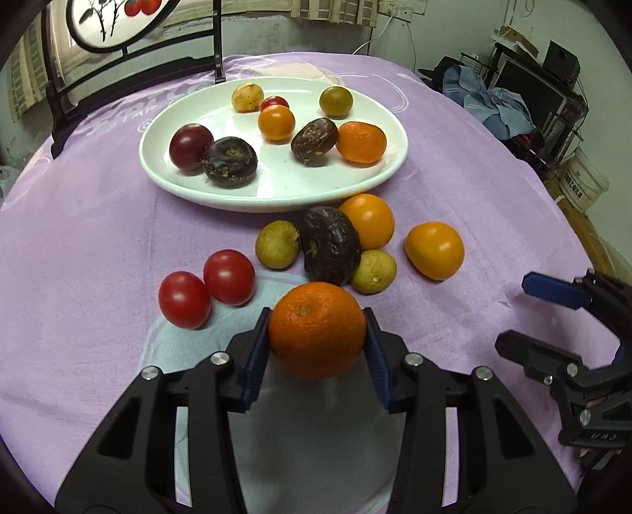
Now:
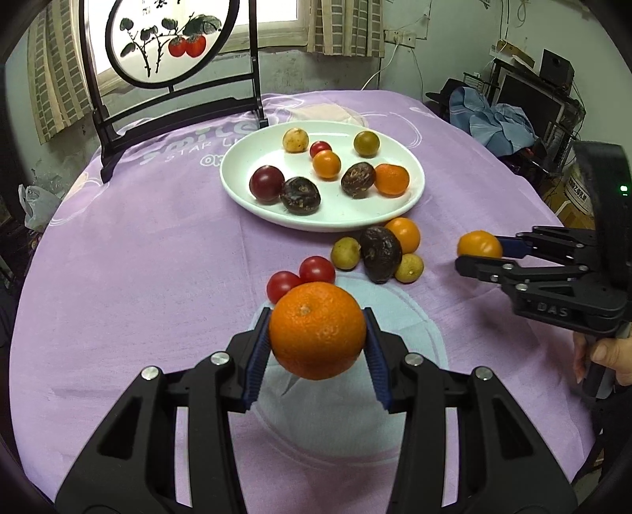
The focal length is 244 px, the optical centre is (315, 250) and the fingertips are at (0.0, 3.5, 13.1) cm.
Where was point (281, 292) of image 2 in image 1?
[174, 301]
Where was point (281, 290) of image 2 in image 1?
[173, 299]
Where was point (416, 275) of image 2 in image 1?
[384, 283]
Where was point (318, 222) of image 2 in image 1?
[245, 199]
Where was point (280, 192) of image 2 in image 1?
[201, 158]
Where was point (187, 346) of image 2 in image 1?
[85, 359]
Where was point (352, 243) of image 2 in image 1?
[284, 230]
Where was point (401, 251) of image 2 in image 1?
[359, 248]
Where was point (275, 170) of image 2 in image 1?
[202, 129]
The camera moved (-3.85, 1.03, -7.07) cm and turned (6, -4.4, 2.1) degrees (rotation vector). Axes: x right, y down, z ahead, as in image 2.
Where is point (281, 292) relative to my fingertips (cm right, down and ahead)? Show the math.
Match in image 1: (174, 301)
Lens distortion: too large to triangulate
Depth by eye ≈ 17.8 cm
Right of the camera = (x - centre x) × depth / focal length = (281 - 315) × 17.8 / 244 = -2.5 cm
Down from the camera = (y - centre y) × depth / focal length = (292 - 250) × 17.8 / 244 = 3.1 cm
From the fingertips = (right, down, depth) - fingertips = (-2.5, 3.1, 17.8) - (0.0, 3.5, 13.1) = (-2.5, -0.4, 4.7) cm
If I closed now, would that point be between the fingertips? no
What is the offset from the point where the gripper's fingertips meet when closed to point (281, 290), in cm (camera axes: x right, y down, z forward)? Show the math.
Match in image 1: (173, 299)
Lens distortion: too large to triangulate
Depth by eye ≈ 17.8 cm
Right of the camera = (x - centre x) × depth / focal length = (281 - 315) × 17.8 / 244 = -2.5 cm
Down from the camera = (y - centre y) × depth / focal length = (290 - 250) × 17.8 / 244 = 2.9 cm
From the fingertips = (right, down, depth) - fingertips = (-2.5, 2.9, 17.8) - (0.0, 3.5, 13.1) = (-2.5, -0.6, 4.7) cm
If I closed now, would that point be between the fingertips? no
